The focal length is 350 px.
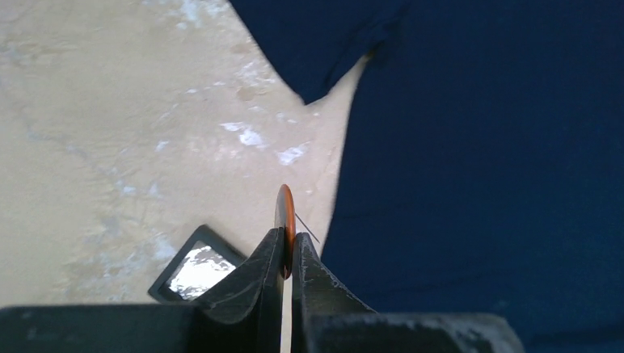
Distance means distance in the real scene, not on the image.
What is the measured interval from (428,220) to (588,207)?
0.460 feet

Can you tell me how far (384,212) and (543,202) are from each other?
138 mm

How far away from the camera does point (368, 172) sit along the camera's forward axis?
29.4cm

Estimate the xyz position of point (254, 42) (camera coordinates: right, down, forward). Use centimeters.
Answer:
(-4.7, -11.0, 28.5)

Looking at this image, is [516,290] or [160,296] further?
[516,290]

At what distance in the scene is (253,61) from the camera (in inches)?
11.27

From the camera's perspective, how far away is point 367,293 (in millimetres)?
302

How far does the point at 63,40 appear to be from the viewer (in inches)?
11.05

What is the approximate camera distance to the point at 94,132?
0.287 m

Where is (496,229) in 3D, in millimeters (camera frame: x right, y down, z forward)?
(159, 46, 300)

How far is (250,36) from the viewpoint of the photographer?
284mm

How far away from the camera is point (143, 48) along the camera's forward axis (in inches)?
11.14

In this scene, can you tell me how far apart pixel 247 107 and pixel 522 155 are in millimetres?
235

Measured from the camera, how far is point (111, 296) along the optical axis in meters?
0.298

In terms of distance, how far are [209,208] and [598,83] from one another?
1.126ft

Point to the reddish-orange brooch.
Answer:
(284, 214)
